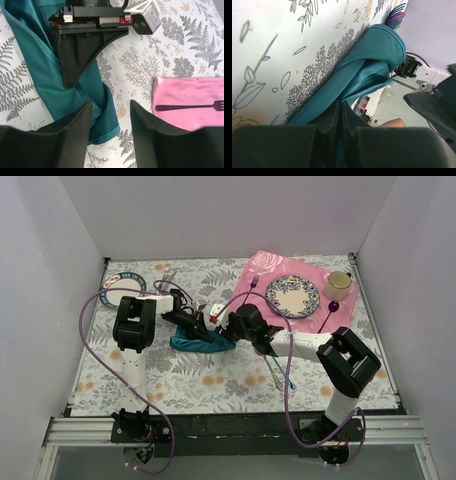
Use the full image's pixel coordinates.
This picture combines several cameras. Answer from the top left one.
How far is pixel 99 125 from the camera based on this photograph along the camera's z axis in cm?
18.1

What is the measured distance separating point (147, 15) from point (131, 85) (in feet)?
0.374

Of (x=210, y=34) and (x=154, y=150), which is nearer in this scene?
(x=154, y=150)

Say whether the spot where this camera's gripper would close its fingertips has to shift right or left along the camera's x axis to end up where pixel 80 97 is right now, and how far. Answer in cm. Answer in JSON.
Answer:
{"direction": "left", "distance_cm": 4.5}

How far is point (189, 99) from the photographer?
0.915ft

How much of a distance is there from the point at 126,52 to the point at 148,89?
0.081 meters

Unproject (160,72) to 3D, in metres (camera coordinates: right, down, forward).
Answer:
(0.096, -0.025, 0.274)

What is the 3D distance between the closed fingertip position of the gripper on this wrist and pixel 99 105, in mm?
54

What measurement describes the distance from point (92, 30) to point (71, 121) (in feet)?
0.396

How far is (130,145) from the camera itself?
0.756 feet

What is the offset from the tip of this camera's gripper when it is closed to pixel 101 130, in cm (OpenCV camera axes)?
(-1.2, 3.8, 2.6)

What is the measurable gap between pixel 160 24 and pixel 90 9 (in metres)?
0.125

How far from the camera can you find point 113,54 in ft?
0.808

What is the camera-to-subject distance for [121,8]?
0.170 metres

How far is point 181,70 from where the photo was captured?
0.965ft

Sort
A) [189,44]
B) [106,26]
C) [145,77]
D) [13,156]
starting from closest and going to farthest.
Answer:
1. [13,156]
2. [106,26]
3. [145,77]
4. [189,44]

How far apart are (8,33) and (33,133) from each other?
0.722 feet

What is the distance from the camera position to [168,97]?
0.262 metres

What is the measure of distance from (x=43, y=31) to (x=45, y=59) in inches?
1.54

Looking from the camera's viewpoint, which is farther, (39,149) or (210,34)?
(210,34)

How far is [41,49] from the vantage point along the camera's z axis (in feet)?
0.586

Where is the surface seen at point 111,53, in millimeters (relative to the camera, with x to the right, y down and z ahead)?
(-1, -56, 246)

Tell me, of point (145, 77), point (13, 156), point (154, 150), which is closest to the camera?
point (13, 156)

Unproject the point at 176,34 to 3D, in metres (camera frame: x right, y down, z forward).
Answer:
(0.146, -0.116, 0.307)

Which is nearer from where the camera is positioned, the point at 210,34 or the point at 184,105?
the point at 184,105

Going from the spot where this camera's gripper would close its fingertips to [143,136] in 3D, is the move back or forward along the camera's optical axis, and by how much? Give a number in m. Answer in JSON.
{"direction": "back", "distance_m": 0.064}

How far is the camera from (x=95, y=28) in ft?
0.553
